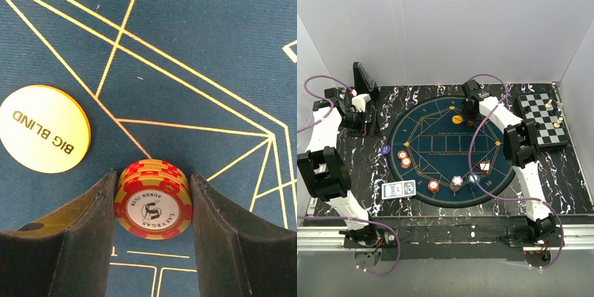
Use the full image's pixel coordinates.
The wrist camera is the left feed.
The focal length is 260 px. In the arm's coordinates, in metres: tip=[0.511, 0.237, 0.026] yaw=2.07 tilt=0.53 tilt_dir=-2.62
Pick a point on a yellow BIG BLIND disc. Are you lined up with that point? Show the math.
Yellow BIG BLIND disc: at (43, 128)
Going straight down, the gripper lands at: (153, 178)
Offset right in the image ≈ -0.056 m
Offset up in the image ≈ 0.031 m
Image right, in the arm's axes = (cos(yaw), sin(yaw)) = (cos(2.07), sin(2.07)) = (-0.479, 0.878)
Image up, in the arm's axes = (-sin(yaw), cos(yaw)) = (-0.878, -0.479)
Move = offset right × image right + offset up × image up = -0.056 × (-0.479, 0.878) + 0.031 × (-0.878, -0.479) = (0.000, -0.064) m
New position = tip + move = (0.511, 0.237) + (0.000, -0.064) = (0.511, 0.173) m
Distance to move = √(0.000² + (-0.064)²) = 0.064 m
Lined up (within 0.02 m)? 0.064 ≥ 0.02, so no
